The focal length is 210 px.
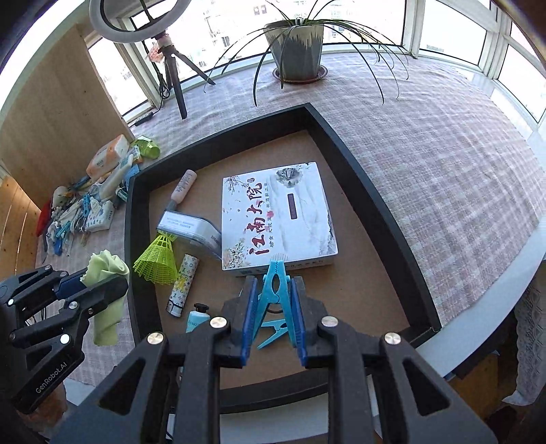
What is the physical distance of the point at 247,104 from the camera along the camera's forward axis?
15.09 inches

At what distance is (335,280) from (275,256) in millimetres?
76

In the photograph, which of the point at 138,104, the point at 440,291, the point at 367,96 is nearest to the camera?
the point at 440,291

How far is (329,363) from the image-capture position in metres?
0.065

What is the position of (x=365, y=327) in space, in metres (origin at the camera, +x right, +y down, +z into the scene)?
(0.101, 0.109, 0.196)

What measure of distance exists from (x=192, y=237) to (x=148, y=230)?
0.150 metres

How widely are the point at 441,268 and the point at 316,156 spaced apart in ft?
0.773

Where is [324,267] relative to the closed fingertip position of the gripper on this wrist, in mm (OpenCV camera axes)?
(57, 8, 101)

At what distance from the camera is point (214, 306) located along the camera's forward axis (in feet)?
0.761

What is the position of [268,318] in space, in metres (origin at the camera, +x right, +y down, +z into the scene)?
(-0.006, 0.099, 0.215)

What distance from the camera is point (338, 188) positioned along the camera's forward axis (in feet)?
0.878

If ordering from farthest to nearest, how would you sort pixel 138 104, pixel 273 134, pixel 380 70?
1. pixel 138 104
2. pixel 380 70
3. pixel 273 134

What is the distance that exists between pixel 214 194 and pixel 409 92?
49.3 cm

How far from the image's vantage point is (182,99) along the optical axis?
380mm

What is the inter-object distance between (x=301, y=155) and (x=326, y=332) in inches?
10.70

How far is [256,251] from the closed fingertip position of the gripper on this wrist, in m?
0.085

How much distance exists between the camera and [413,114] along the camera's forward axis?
0.311 m

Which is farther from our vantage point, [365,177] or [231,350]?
[365,177]

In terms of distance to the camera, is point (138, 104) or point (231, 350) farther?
point (138, 104)

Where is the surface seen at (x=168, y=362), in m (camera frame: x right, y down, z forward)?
(-0.040, 0.051, 0.061)

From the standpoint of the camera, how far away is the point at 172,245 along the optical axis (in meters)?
0.274

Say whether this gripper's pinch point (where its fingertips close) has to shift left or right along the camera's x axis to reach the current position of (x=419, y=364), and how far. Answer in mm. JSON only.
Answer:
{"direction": "right", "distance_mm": 51}

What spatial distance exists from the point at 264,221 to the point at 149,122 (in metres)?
0.480

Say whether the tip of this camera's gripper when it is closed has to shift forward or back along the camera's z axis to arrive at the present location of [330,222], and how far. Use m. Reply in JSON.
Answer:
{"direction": "forward", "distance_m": 0.083}

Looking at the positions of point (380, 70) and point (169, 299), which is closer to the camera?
point (169, 299)

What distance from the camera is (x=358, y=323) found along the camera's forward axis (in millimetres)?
199

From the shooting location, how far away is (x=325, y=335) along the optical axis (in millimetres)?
72
